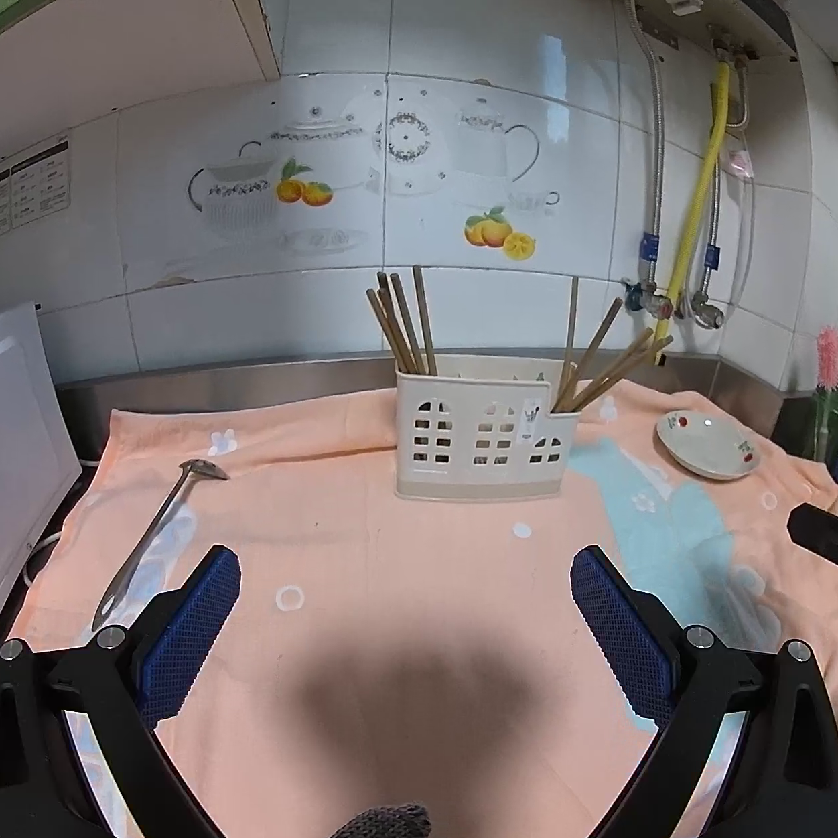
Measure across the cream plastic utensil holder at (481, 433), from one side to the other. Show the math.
Physical size ≈ 15.6 cm
Opposite edges: (487, 500), (488, 356)
Size in the image = √((488 − 487)² + (500 − 356)²) = 144 px
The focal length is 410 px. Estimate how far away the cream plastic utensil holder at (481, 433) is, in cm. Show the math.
Depth = focal length × physical size / size in the image = 410 × 15.6 / 144 = 44.4 cm
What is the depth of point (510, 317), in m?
0.534
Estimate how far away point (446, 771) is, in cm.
19.7
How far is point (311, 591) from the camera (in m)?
0.328
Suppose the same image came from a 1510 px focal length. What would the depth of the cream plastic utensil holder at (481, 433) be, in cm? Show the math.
Depth = focal length × physical size / size in the image = 1510 × 15.6 / 144 = 163.6 cm
